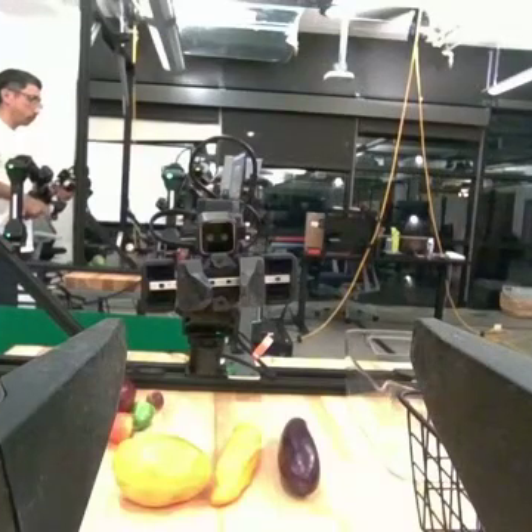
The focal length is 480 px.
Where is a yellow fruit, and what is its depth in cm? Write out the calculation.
Position in the image: (160, 464)
Edges: (114, 469), (210, 469)
Span in the image = 210 − 114 = 96 px
Actual span ≈ 9.0 cm
Distance from the camera = focal length × actual span / span in the image = 480 × 9.0 / 96 = 45.0 cm
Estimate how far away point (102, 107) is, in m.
4.126
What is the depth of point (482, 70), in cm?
465.9
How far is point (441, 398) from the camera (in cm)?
9.7
